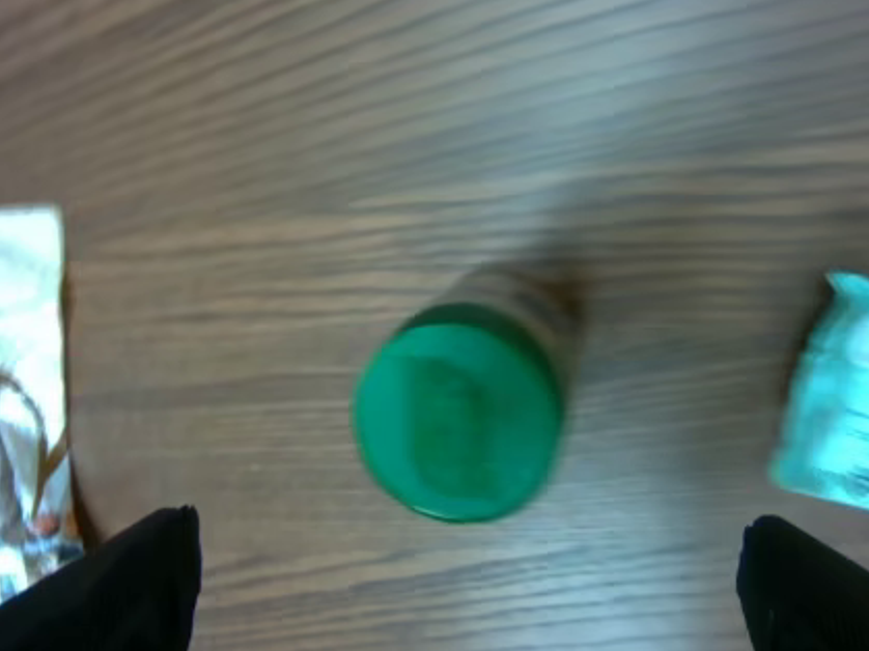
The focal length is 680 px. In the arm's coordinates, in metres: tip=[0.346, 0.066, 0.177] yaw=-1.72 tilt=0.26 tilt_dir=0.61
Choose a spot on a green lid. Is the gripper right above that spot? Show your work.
Green lid: at (461, 403)
Where the gripper would land: (531, 372)
Gap right in the image ≈ -0.016 m
Gap up in the image ≈ -0.006 m
Image right, in the arm's axes = (cos(yaw), sin(yaw)) = (cos(-1.72), sin(-1.72)) = (-0.149, -0.989)
Image up, in the arm's axes = (-sin(yaw), cos(yaw)) = (0.989, -0.149)
Move = gap right × image right + gap up × image up = -0.016 × (-0.149, -0.989) + (-0.006) × (0.989, -0.149) = (-0.004, 0.017) m
Target = tip + move = (0.346, 0.066) + (-0.004, 0.017) = (0.342, 0.083) m
Length of the move = √((-0.004)² + 0.017²) = 0.017 m
Lined up (within 0.02 m)? 0.017 < 0.02, so yes
